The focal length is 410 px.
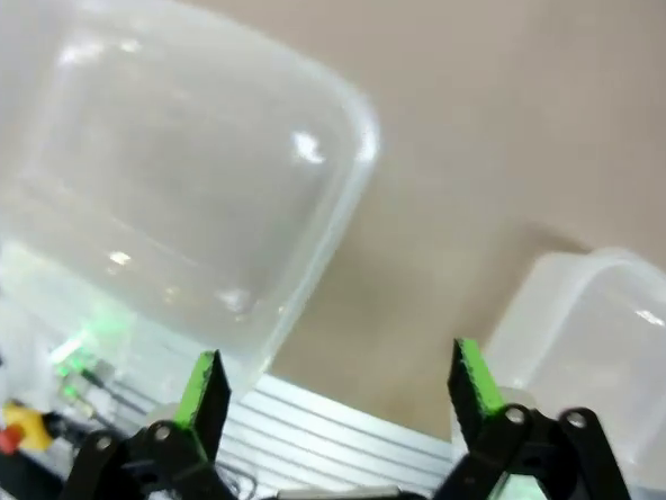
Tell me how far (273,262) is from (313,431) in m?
0.294

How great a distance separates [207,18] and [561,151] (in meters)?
0.301

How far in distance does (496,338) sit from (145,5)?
410 millimetres

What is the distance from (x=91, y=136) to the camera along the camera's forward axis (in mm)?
300

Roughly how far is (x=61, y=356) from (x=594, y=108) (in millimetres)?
617

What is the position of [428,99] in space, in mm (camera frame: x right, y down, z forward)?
(71, -111, 284)

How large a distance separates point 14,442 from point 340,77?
69.8cm

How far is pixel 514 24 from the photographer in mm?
268

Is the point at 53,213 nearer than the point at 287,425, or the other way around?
the point at 53,213

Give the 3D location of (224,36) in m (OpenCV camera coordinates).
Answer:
(-0.084, -0.167, 0.283)

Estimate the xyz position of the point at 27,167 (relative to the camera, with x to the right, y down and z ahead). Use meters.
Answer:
(-0.291, -0.081, 0.308)

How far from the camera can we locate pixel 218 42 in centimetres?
28.4

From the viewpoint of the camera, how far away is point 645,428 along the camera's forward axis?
329 mm

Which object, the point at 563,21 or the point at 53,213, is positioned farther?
the point at 53,213

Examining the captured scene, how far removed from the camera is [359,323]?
0.318m

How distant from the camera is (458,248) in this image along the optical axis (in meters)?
0.303

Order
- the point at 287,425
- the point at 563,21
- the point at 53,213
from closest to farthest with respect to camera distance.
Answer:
the point at 563,21, the point at 53,213, the point at 287,425

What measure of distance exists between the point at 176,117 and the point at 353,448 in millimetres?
449

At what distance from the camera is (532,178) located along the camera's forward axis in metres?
0.290

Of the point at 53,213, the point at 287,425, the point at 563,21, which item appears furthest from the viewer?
the point at 287,425

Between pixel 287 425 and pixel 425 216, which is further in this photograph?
pixel 287 425

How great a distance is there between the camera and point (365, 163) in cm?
29.5

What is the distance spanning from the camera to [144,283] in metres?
0.319
